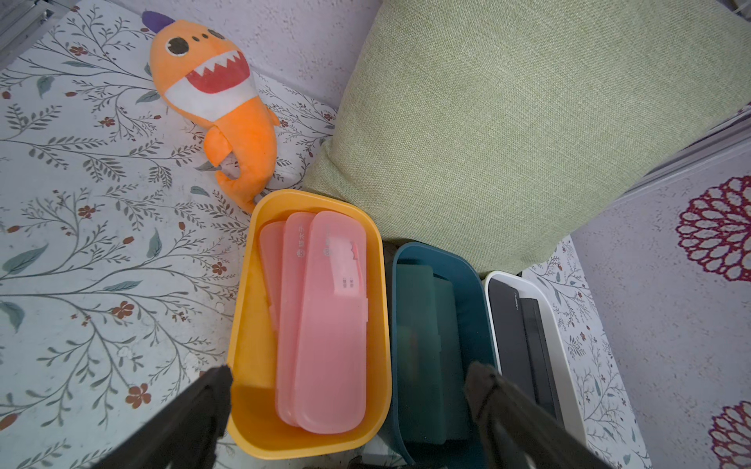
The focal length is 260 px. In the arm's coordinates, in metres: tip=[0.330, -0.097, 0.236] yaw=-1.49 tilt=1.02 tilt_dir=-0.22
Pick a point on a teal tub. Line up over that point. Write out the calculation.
Teal tub: at (435, 254)
Going straight down, the gripper lands at: (262, 380)
Error right in the image: about 0.209 m
Error up in the image: about 0.151 m
Image right, in the arm's axes = (cos(yaw), sin(yaw)) = (cos(-1.49), sin(-1.49)) = (0.081, -0.997)
Image up, in the arm's axes = (-sin(yaw), cos(yaw)) = (0.997, 0.081)
Move = error right * image right + error up * image up = 0.209 * (0.081, -0.997) + 0.151 * (0.997, 0.081) = (0.167, -0.196) m
Target = tip + move = (0.330, -0.097) + (0.167, -0.196) = (0.497, -0.293) m
Distance to move = sqrt(0.167^2 + (-0.196)^2) = 0.257 m
Lined up before the move (within 0.02 m)? 0.257 >= 0.02, so no
